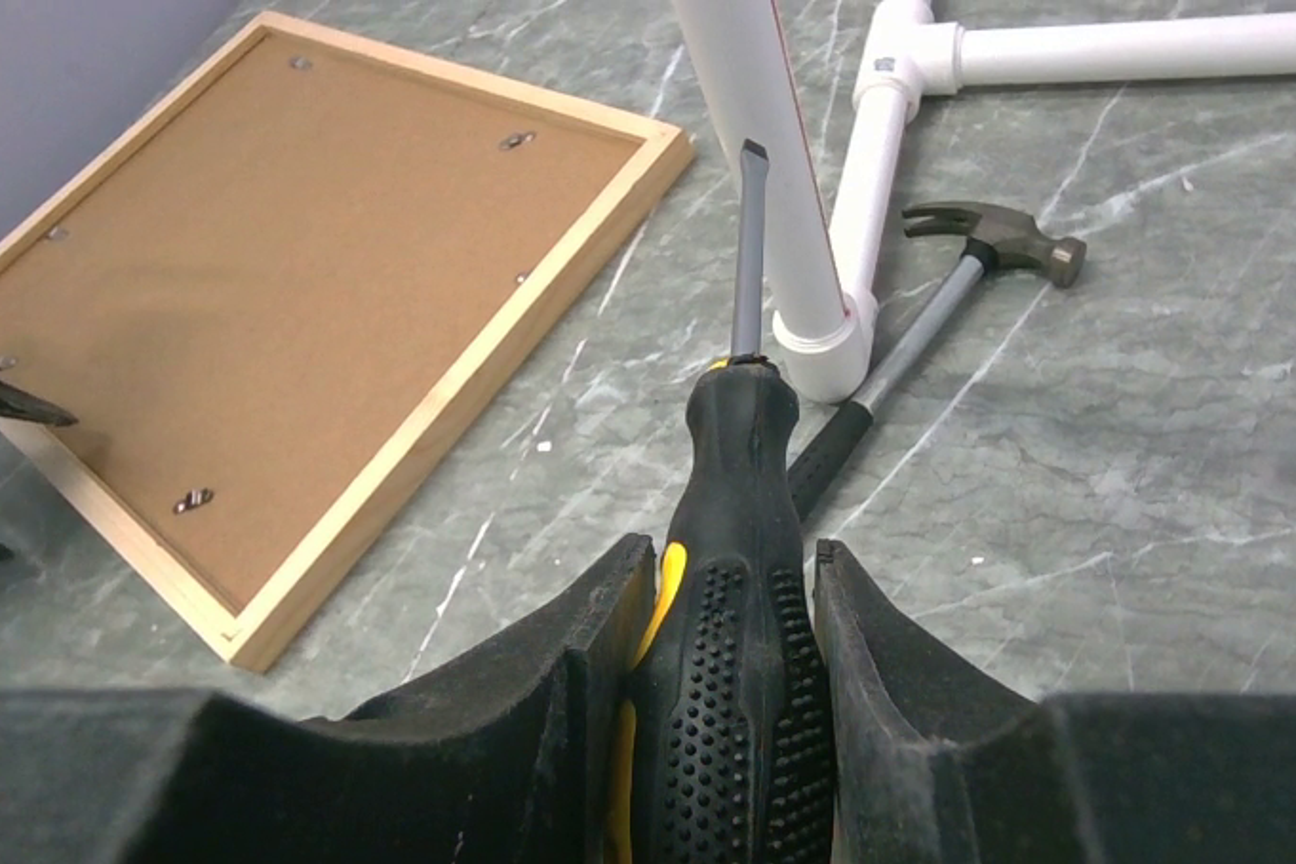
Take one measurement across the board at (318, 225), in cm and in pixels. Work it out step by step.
Physical size ≈ 34.1 cm
Opposite edges: (79, 511), (453, 65)
Size in the image = √((453 - 79)² + (511 - 65)²) = 582 px
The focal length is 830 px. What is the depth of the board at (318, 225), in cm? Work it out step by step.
Depth = focal length × physical size / size in the image = 830 × 34.1 / 582 = 48.6 cm
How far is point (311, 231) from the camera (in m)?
0.50
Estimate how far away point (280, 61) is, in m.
0.61
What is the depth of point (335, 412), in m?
0.42
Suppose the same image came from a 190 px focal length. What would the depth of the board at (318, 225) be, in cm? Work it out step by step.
Depth = focal length × physical size / size in the image = 190 × 34.1 / 582 = 11.1 cm
